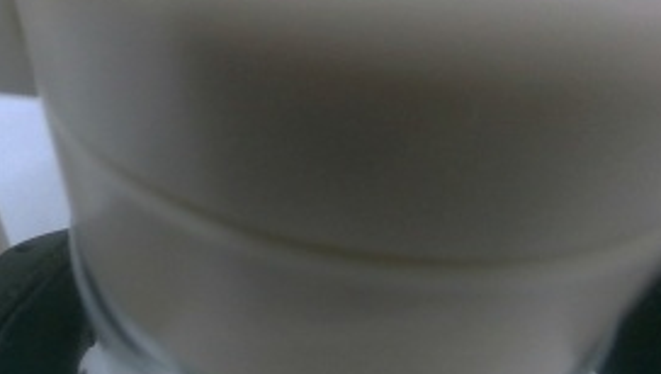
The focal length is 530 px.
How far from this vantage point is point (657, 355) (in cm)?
7.3

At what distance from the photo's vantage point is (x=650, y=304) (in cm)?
7.4

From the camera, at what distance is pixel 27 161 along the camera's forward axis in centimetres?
17.4

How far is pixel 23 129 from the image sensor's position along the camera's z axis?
0.19 m

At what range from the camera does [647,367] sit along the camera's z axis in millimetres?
74

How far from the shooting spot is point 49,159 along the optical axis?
0.581ft
